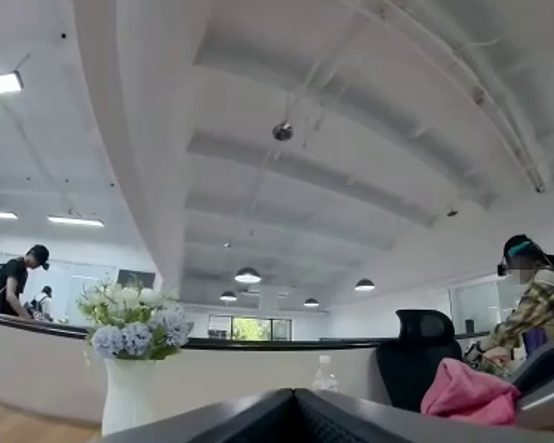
**Question:** If I'm looking through this camera, how far away is the spot at pixel (x=162, y=168), in feet?
**Answer:** 8 feet

**Question:** Which is the closer of the two, the spot at pixel (x=144, y=101) or the spot at pixel (x=214, y=117)?
**Answer:** the spot at pixel (x=144, y=101)

**Question:** farther from camera: the spot at pixel (x=202, y=89) or the spot at pixel (x=131, y=105)?
**Answer:** the spot at pixel (x=202, y=89)

**Question:** Between the spot at pixel (x=202, y=89) and the spot at pixel (x=144, y=101), what's the distance, in feet?
**Answer:** 5 feet

**Question:** Would the spot at pixel (x=132, y=323) be farther from the viewpoint than the spot at pixel (x=205, y=202)? True or false?
**Answer:** false

